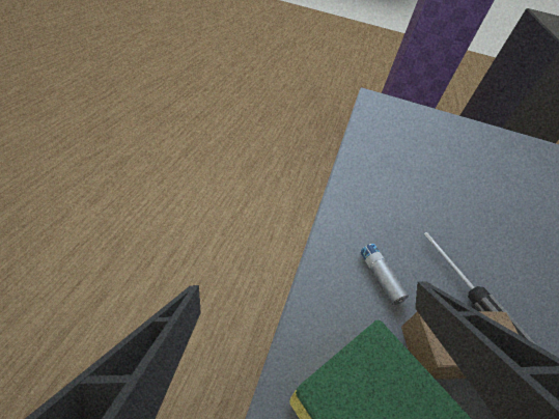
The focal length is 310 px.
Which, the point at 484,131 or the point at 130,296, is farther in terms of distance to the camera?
the point at 130,296

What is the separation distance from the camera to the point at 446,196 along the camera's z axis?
1.119 feet

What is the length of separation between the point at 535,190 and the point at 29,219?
5.413ft

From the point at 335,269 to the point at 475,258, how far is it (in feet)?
0.45

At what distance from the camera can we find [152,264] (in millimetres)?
1251

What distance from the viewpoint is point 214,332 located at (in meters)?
1.10

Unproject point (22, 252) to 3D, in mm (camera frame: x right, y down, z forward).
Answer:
(-985, 165, 1214)

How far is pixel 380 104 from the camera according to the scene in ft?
1.54

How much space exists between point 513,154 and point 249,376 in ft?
3.16

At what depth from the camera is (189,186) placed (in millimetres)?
1573

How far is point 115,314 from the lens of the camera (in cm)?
110.2

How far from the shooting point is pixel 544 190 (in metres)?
0.38

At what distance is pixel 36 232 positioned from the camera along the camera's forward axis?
1280mm

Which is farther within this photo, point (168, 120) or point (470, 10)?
point (168, 120)

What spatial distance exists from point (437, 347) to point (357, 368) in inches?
2.18

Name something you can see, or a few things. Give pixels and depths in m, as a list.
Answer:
- sponge (385, 406): 0.168 m
- battery (384, 274): 0.244 m

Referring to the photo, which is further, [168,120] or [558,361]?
[168,120]

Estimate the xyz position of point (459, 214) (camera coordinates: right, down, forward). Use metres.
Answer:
(0.189, 0.005, 0.324)
